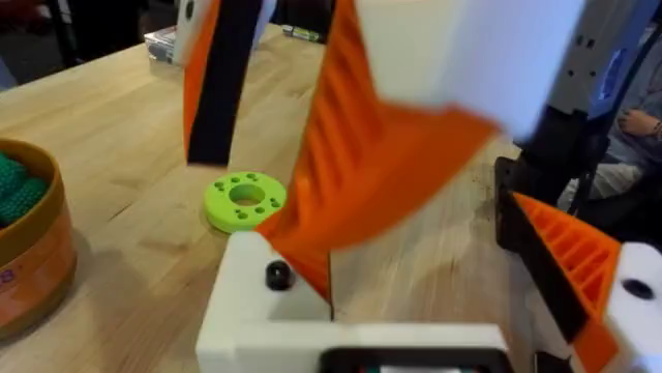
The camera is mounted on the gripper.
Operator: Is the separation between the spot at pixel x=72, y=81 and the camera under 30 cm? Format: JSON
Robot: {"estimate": false}
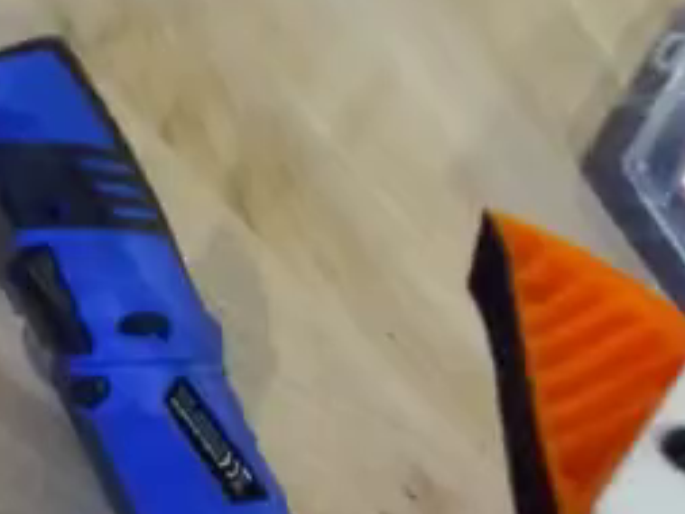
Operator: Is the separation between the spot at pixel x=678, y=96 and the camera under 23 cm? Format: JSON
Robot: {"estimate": false}
